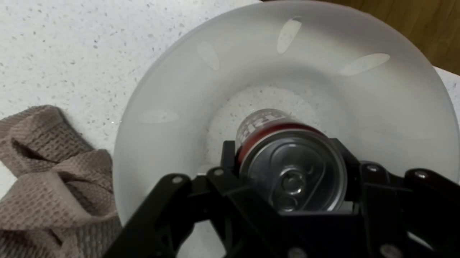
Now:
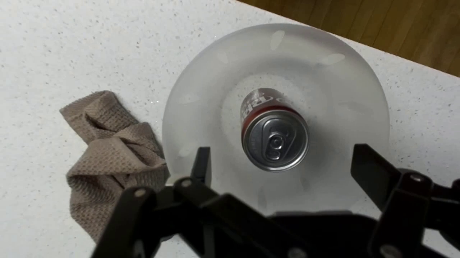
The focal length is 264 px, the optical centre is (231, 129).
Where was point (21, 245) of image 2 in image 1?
out of view
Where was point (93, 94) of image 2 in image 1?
[29, 109]
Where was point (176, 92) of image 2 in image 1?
[137, 103]
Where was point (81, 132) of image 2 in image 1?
[9, 162]
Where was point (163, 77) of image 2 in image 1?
[129, 88]
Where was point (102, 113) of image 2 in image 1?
[35, 136]
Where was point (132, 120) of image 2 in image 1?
[82, 146]
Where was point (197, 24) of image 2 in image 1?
[177, 19]
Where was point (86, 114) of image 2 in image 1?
[12, 138]
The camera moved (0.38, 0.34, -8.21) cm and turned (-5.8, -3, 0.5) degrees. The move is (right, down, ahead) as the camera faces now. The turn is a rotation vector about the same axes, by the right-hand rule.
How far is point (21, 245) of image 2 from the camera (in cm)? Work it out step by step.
In image 1: out of view, so can't triangulate
Depth by eye ≈ 38.8 cm
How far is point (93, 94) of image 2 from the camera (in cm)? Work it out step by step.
In image 1: (29, 109)
Lens distortion: small
With the camera's turn undone = (29, 109) rotated by (5.8, 3, -0.5) degrees = (48, 85)
Parallax in x = 48 - 93 = -45 px
Pixels from centre = 48 - 231 = -183 px
Depth = (focal length · move right - pixels from centre · move ahead) / parallax = (264 · 0.38 - (-183) · (-8.21)) / (-45) = (100.32 - 1502.43) / (-45) = -1402.11 / (-45) = 31.2 cm
